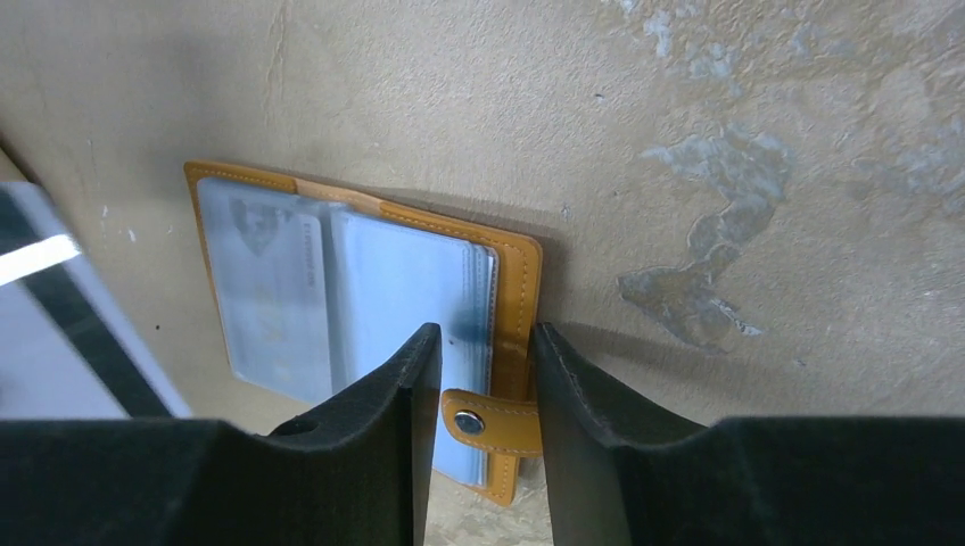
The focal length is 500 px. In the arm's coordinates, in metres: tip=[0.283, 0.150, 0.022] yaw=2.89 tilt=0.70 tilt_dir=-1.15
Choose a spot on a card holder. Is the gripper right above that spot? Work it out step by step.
Card holder: at (517, 253)
Spot straight below the gripper: (486, 331)
Offset right in the image ≈ 0.008 m
Offset up in the image ≈ 0.026 m
Image right, in the arm's axes = (cos(yaw), sin(yaw)) = (cos(2.89), sin(2.89)) = (-0.969, 0.249)
Image up, in the arm's axes = (-sin(yaw), cos(yaw)) = (-0.249, -0.969)
Move = offset right · image right + offset up · image up = 0.008 · (-0.969, 0.249) + 0.026 · (-0.249, -0.969) = (-0.014, -0.023) m
Target = tip + move = (0.283, 0.150) + (-0.014, -0.023) = (0.269, 0.127) m
Distance to move = √((-0.014)² + (-0.023)²) = 0.027 m
Lined up (within 0.02 m)? 0.027 ≥ 0.02, so no
